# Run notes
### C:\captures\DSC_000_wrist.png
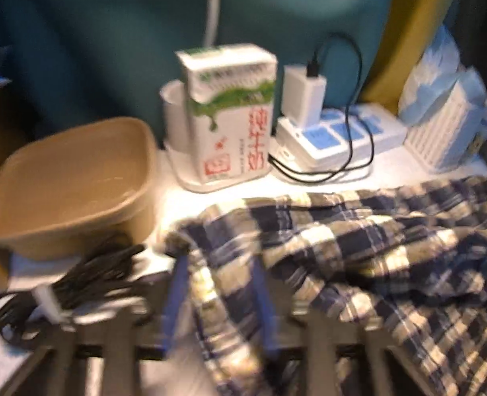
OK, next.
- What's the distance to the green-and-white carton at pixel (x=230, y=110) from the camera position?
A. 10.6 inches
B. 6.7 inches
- B.
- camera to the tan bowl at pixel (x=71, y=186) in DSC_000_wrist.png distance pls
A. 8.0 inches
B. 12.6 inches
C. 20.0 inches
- A.
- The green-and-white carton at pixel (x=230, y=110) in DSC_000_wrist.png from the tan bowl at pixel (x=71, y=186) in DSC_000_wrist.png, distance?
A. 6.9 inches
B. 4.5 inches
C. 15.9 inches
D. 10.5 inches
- A.
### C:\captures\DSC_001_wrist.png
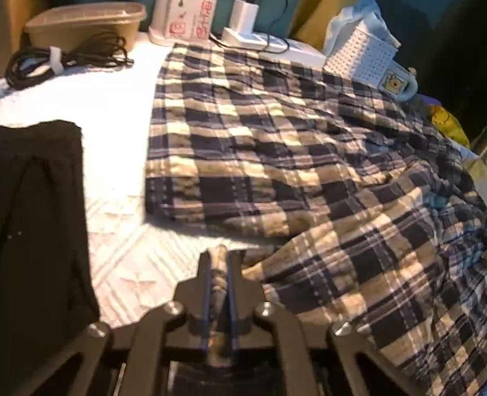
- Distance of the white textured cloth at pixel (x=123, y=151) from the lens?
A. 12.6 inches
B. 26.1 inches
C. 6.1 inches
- C.
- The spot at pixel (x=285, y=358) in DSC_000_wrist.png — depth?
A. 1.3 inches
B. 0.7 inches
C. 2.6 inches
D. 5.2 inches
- C.
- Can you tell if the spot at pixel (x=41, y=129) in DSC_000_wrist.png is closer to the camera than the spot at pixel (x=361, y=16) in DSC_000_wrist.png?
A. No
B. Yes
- A.
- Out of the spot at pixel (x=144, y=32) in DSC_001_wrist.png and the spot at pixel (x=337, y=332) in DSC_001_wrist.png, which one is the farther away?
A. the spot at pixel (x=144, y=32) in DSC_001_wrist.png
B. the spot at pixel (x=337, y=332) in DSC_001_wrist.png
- A.
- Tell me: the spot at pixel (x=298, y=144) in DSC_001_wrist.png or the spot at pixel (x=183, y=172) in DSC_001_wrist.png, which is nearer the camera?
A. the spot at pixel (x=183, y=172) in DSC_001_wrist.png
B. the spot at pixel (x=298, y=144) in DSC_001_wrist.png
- A.
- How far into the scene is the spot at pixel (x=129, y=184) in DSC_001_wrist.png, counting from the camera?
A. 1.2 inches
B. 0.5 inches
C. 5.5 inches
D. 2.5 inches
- C.
